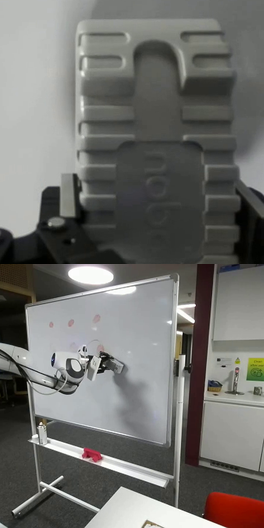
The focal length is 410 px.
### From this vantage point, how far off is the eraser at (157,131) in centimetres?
Approximately 14.1 centimetres

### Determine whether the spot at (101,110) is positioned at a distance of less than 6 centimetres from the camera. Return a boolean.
False

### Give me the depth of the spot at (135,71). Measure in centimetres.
Approximately 14.2 centimetres

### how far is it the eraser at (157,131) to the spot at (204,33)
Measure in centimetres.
Approximately 4.0 centimetres

